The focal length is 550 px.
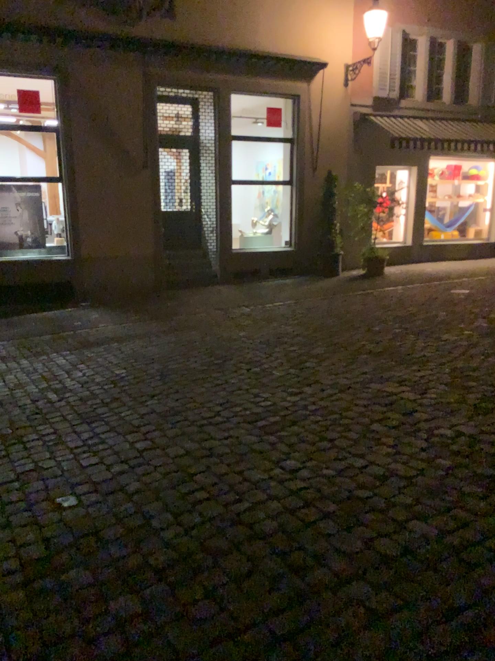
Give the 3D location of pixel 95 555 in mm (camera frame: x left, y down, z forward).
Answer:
(708, 1084, 2555)

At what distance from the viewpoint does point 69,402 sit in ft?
15.5

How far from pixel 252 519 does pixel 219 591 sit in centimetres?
55

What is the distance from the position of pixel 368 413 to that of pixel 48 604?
2.60 metres

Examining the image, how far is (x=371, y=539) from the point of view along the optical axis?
2.53m

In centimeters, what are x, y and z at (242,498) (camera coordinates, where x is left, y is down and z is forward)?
(2, 95, 297)

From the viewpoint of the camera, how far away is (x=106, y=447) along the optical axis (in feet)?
12.3

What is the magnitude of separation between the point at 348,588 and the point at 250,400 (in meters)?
2.42

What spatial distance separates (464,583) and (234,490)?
1.29 metres

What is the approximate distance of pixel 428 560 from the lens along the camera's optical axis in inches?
92.4

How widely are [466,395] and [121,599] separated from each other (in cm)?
315

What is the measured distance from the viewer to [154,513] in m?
2.86

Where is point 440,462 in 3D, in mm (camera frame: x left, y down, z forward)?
(-1154, 824, 3240)

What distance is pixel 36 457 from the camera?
3654 mm

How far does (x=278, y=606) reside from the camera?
212cm

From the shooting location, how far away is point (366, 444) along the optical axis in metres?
3.57

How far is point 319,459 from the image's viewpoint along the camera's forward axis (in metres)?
3.39
